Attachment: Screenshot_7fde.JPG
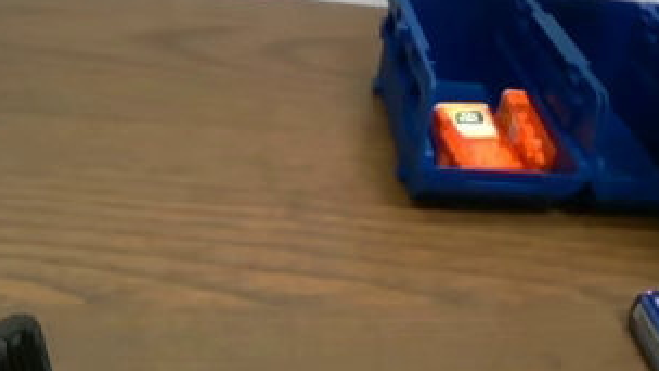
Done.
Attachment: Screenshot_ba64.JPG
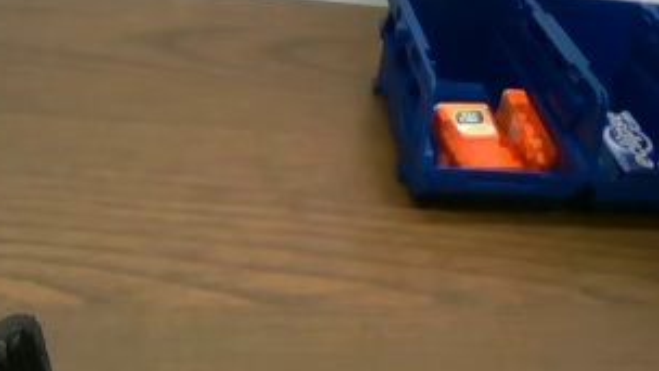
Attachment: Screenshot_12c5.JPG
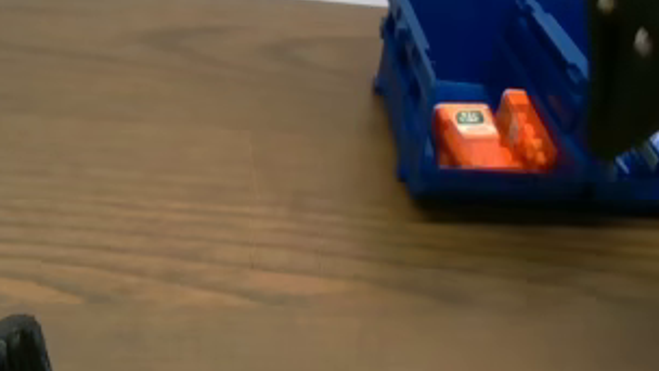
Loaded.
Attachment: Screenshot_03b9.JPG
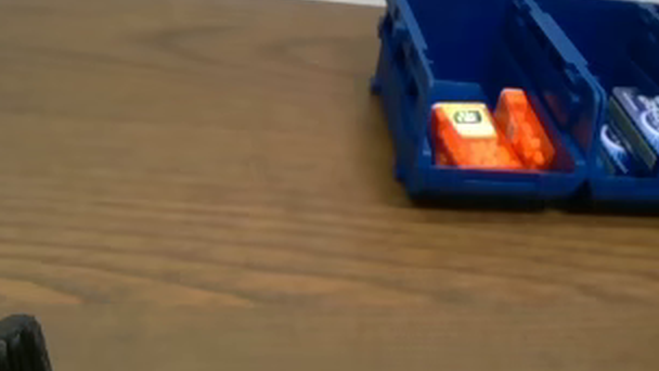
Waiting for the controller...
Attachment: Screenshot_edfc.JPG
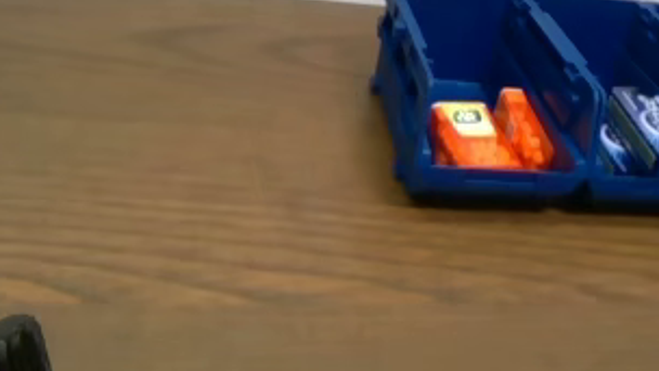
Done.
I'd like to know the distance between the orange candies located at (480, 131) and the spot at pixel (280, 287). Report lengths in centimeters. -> Roughly 15.7 centimeters.
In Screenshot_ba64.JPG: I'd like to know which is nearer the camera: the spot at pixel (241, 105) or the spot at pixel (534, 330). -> That's the spot at pixel (534, 330).
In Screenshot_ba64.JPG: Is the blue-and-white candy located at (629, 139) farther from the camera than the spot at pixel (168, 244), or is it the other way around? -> the blue-and-white candy located at (629, 139)
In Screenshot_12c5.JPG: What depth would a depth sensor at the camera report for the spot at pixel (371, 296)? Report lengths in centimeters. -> Somewhere near 34.5 centimeters.
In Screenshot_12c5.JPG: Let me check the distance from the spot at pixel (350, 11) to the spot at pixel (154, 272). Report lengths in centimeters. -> Estimated: 33.8 centimeters.
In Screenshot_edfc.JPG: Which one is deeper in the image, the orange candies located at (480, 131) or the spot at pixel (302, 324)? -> That's the orange candies located at (480, 131).
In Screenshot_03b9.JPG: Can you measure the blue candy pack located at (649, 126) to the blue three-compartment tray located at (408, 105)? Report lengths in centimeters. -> It comes to 15.2 centimeters.
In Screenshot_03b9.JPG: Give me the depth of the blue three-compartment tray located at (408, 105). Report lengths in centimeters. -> 39.8 centimeters.
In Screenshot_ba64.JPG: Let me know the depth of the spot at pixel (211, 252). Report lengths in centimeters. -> Roughly 35.4 centimeters.
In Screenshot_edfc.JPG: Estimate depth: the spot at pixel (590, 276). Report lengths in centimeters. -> It's about 37.6 centimeters away.
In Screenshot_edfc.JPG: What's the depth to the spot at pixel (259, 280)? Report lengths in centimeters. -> 34.3 centimeters.
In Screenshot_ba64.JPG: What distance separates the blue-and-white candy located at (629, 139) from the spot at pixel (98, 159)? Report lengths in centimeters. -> approx 33.5 centimeters
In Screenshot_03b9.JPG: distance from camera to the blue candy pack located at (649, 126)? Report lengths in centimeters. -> 41.7 centimeters, roughly.
